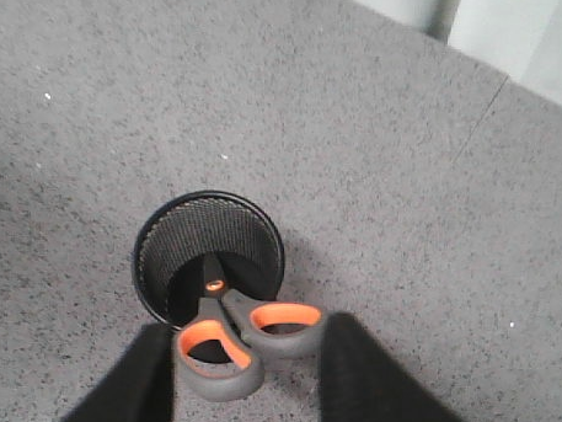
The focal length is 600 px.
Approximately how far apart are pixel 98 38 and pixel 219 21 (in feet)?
0.361

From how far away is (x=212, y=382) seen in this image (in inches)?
10.15

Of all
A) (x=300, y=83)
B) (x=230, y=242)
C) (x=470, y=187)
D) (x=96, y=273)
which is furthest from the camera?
(x=300, y=83)

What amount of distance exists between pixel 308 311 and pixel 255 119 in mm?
240

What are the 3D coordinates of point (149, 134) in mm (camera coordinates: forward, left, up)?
(494, 109, 63)

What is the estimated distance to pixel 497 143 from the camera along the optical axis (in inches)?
19.56

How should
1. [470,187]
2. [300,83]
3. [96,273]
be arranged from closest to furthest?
[96,273], [470,187], [300,83]

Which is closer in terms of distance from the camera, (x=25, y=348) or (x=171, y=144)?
(x=25, y=348)

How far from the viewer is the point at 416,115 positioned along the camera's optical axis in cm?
50.7

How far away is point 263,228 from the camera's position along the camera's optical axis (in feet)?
1.213

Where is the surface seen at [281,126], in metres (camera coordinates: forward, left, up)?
(0.500, 0.000, 0.071)

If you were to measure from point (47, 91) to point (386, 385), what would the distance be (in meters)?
0.492

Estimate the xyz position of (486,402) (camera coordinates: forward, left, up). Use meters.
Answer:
(0.411, -0.135, -0.126)

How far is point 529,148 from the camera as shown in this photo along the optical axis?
19.49 inches

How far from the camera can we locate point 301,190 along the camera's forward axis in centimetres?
47.6

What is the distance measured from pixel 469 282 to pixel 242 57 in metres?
0.266

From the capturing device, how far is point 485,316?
43.6 cm

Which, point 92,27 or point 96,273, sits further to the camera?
point 92,27

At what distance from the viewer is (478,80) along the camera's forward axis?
522 millimetres

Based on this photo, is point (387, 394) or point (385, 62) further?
point (385, 62)

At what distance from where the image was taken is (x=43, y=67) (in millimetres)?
520

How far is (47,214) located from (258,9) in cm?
26.5

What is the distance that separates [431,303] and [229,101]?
230 mm
